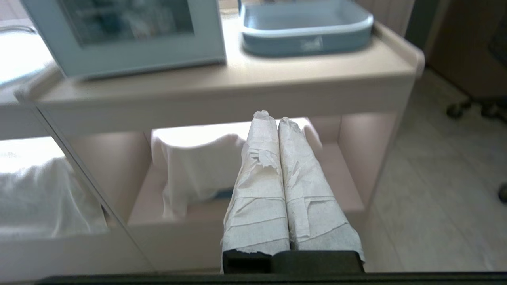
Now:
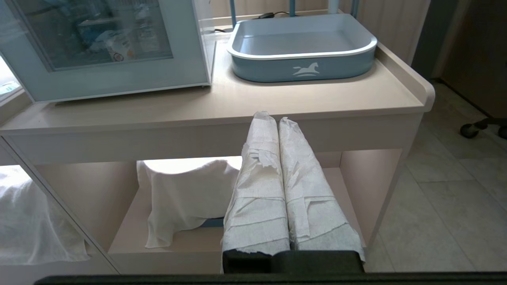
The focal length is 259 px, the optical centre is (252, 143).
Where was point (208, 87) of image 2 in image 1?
[223, 62]
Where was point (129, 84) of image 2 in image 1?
[152, 60]
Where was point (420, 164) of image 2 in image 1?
[411, 143]
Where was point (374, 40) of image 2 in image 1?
[370, 17]
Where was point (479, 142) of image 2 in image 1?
[464, 121]
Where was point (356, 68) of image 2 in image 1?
[354, 42]
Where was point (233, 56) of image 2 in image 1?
[244, 35]
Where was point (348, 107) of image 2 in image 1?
[350, 73]
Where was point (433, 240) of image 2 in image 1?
[423, 210]
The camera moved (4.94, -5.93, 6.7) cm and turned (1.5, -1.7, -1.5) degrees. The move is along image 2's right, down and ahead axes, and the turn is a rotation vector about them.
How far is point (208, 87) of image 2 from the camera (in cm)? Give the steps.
Match in image 1: (223, 62)
Lens distortion: small
Without the rotation = (223, 62) rotated by (-1.5, 1.7, 1.5) degrees = (233, 69)
Parallax in x = 233 - 208 = 25 px
Pixels from centre = 233 - 252 = -19 px
Depth = (focal length × move right - pixels from centre × move ahead) / parallax = (259 × 4.94 - (-19) × 6.7) / 25 = (1279.46 - (-127.3)) / 25 = 1406.76 / 25 = 56.3 cm
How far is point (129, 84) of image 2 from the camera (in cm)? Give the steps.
Match in image 1: (152, 60)
Lens distortion: small
Without the rotation = (152, 60) rotated by (-1.5, 1.7, 1.5) degrees = (164, 66)
Parallax in x = 164 - 129 = 35 px
Pixels from centre = 164 - 252 = -88 px
Depth = (focal length × move right - pixels from centre × move ahead) / parallax = (259 × 4.94 - (-88) × 6.7) / 35 = (1279.46 - (-589.6)) / 35 = 1869.06 / 35 = 53.4 cm
